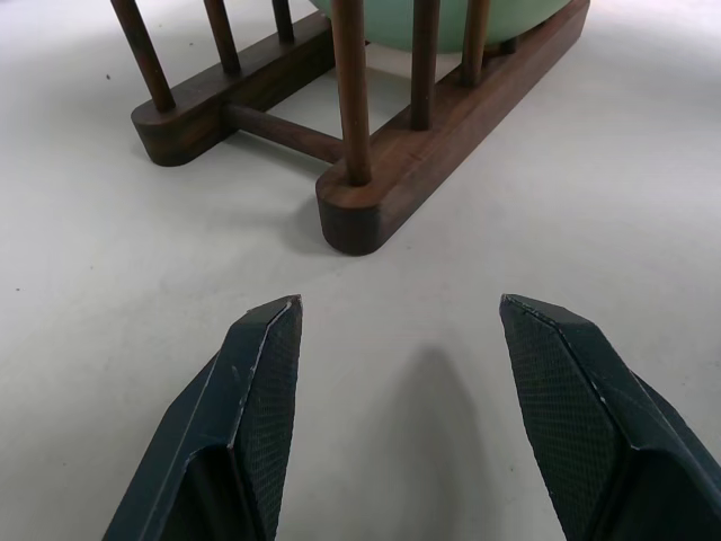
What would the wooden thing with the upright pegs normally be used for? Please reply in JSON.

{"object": "wooden rack", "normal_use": "holding dishes such as plates upright to dry or store them"}

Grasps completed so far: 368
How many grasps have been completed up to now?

368 grasps.

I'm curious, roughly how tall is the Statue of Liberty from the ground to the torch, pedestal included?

It is about 93 metres tall from the ground to the tip of the torch.

Please compute the straight-line distance between pixel (233, 326) and the rack @ (383, 192). [centimeters] Return JSON.

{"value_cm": 6.8}

Find the real distance, not the image one, between pixel (611, 175) and pixel (207, 373). [centimeters] Return JSON.

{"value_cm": 15.8}

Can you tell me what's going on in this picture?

A gripper's two dark jaws are open above a pale surface, facing a dark wooden rack with upright pegs that holds a rounded green item.

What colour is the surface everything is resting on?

The surface is a whitish grey.

What's the camera depth reading for the rack @ (383, 192) in centimeters? Return JSON.

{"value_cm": 13.2}

